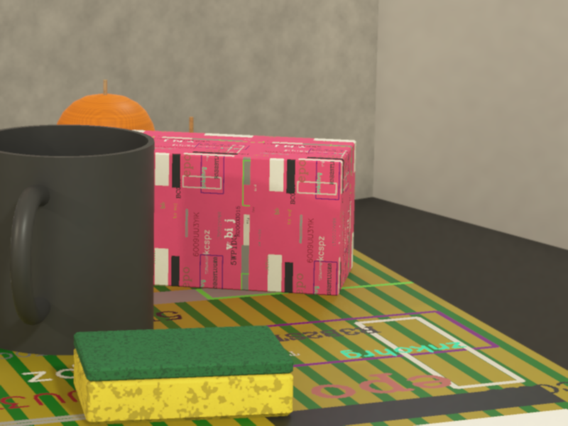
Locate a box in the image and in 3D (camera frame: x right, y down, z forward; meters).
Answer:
[253,212], at (-0.017, 0.000, 1.095)

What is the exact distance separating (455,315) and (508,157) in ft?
12.514

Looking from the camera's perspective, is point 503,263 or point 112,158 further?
point 503,263

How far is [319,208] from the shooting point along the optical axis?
1.089 metres

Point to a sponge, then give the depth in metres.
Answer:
[182,374], 0.880 metres

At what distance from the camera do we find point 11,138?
1.030 metres

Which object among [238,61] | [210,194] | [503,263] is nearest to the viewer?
[210,194]

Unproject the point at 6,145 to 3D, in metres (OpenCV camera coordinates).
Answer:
(-0.140, -0.034, 1.028)

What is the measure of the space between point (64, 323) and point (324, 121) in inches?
163.41

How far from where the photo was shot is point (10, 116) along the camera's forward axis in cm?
454.2

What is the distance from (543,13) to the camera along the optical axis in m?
4.698

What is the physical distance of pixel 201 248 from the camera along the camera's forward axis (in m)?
1.103

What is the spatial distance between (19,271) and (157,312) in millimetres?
140

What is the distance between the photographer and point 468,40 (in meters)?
4.908

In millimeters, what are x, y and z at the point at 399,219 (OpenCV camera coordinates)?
(284, 15, 5010)

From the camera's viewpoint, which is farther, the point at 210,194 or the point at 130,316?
the point at 210,194

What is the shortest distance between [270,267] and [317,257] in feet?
0.085

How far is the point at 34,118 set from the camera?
15.032 feet

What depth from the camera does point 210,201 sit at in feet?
3.599
